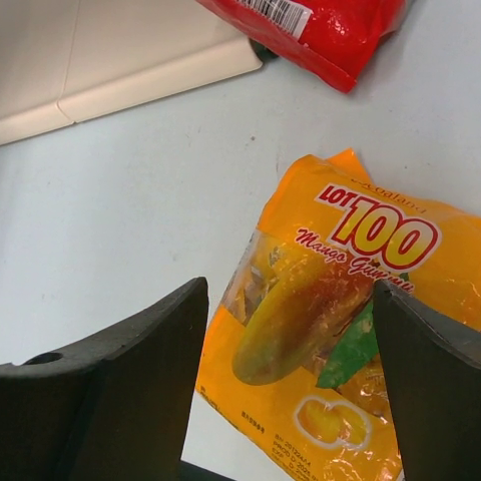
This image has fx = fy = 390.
Report fingertip-to-orange-yellow bag seen at <291, 370> range. Answer in centimetres. -> 6.0 cm from the fingertips.
Distance, please: fingertips to the red bag seen at <329, 37>. Answer in centimetres. -> I'd put it at 17.0 cm.
